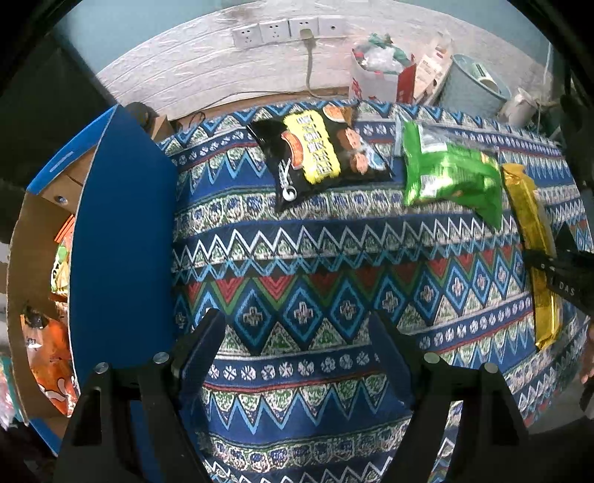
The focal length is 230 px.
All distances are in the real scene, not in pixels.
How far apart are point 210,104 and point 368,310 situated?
88.2 cm

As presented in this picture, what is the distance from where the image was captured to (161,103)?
618 millimetres

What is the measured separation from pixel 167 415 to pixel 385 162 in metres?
0.212

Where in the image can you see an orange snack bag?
(52, 357)

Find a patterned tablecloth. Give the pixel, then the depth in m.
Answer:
[316,260], 0.175 m

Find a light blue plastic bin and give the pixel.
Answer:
[472, 86]

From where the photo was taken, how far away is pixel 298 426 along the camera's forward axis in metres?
0.135

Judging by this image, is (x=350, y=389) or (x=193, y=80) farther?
(x=193, y=80)

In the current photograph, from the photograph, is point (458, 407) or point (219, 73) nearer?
point (458, 407)

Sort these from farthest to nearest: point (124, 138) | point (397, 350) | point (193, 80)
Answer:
point (193, 80), point (124, 138), point (397, 350)

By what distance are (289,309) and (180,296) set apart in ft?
0.309

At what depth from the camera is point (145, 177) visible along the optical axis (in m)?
0.155

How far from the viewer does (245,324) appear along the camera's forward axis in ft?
0.509

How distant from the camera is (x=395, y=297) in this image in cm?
17.0

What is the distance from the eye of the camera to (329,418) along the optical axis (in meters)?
0.139

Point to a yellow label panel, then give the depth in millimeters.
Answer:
(319, 149), 160 millimeters

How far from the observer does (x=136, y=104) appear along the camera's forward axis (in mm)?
552

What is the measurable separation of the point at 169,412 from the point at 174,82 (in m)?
0.893

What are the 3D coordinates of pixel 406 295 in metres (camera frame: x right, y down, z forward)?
(0.092, 0.037, 0.170)

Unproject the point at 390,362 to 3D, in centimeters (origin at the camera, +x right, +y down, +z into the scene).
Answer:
(3.9, 4.5, 7.9)

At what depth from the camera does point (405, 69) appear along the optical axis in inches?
15.68
